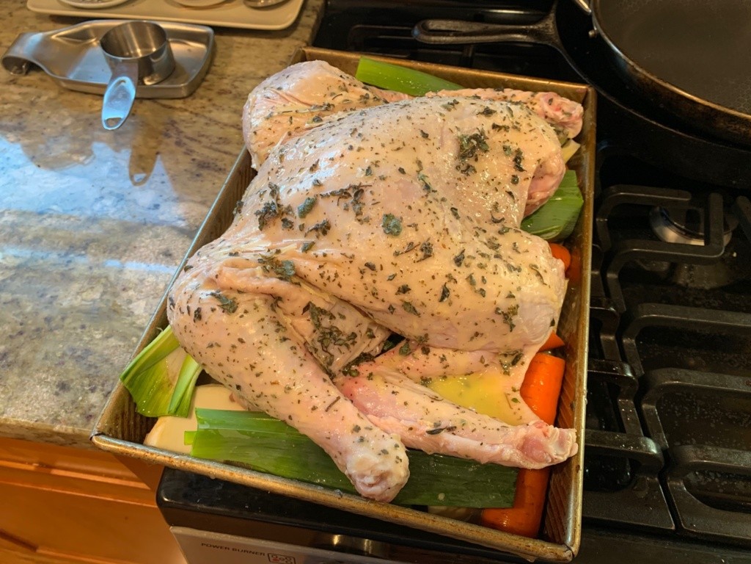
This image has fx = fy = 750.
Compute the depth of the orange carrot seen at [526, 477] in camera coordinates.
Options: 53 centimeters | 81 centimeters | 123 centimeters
53 centimeters
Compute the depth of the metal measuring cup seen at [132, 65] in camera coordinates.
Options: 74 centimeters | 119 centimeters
74 centimeters
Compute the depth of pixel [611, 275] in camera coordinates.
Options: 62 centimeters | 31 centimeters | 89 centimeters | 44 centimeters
62 centimeters
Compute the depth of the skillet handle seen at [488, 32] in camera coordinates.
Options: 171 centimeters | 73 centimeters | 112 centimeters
73 centimeters
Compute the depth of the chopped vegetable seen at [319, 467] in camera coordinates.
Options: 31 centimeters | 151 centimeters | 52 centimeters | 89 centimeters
52 centimeters
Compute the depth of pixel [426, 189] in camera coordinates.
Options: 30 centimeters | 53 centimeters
53 centimeters
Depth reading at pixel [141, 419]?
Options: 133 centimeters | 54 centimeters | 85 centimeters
54 centimeters
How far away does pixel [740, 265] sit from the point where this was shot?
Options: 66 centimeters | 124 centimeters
66 centimeters
